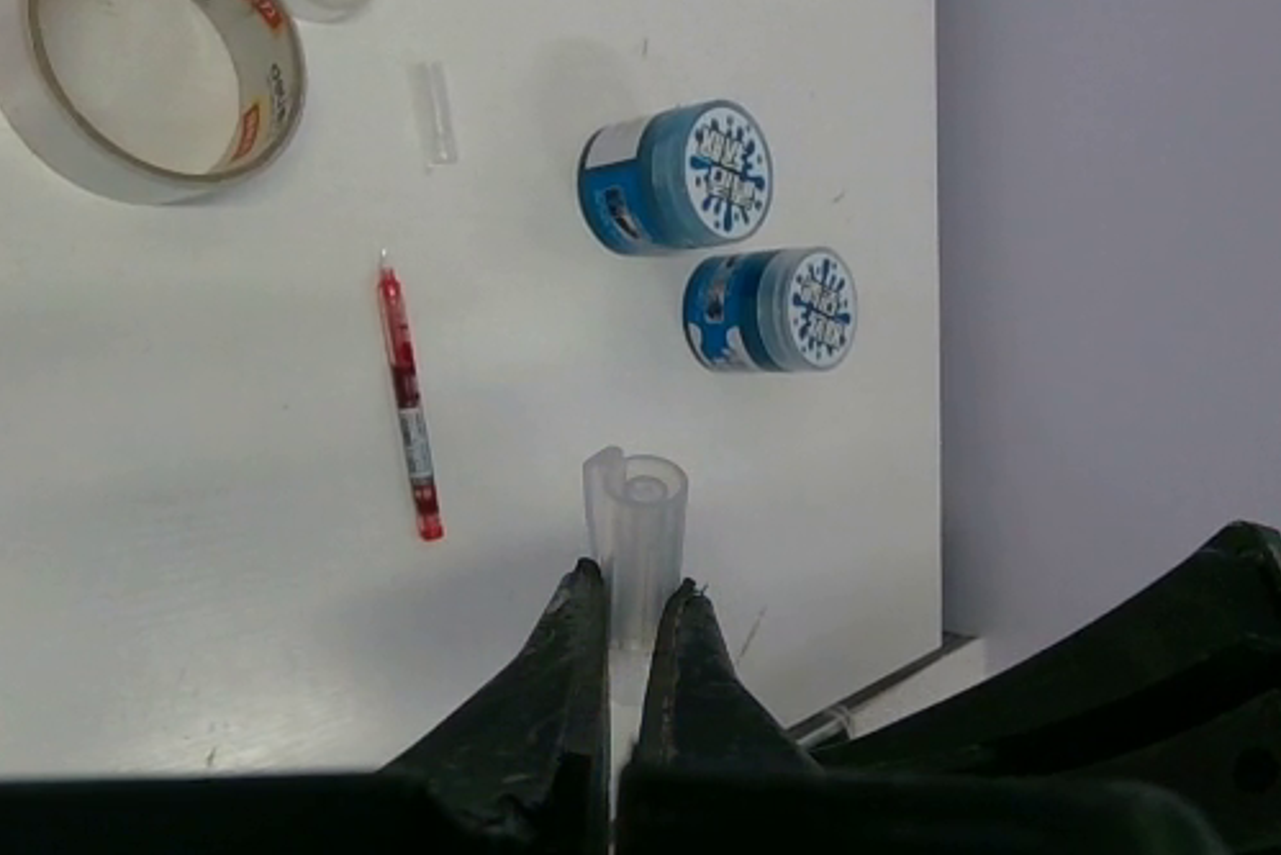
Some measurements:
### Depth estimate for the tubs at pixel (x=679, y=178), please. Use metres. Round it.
0.44 m.

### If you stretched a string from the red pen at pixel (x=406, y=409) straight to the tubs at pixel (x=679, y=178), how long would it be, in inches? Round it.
6 in.

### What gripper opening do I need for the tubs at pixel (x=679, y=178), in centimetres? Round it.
6 cm.

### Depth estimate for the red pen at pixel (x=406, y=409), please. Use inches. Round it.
17 in.

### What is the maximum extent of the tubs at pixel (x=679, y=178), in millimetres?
92 mm.

